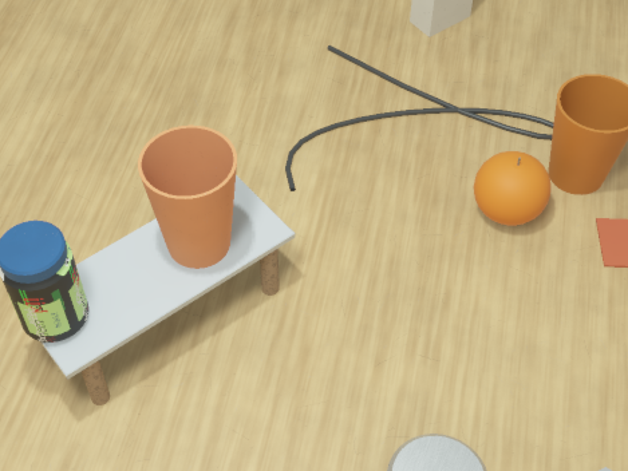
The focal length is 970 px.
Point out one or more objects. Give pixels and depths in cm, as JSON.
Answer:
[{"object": "jar", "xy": [42, 281], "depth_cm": 76.2}]

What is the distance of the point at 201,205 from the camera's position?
0.795 m

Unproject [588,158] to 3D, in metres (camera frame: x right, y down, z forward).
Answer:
(0.276, -0.078, 0.988)

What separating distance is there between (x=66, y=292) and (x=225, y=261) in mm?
160

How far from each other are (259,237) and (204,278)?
0.223 ft

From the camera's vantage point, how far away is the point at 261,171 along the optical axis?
1.060 meters

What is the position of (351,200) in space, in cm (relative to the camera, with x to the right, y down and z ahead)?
(4.0, -3.8, 103.6)

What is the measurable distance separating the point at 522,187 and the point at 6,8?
2.314 ft

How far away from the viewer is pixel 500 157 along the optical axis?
3.237ft

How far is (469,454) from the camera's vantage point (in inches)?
32.29

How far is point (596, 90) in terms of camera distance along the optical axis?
39.83 inches

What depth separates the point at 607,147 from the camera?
97.2 centimetres

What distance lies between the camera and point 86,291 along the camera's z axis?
0.864 meters

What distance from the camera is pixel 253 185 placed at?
3.439 feet
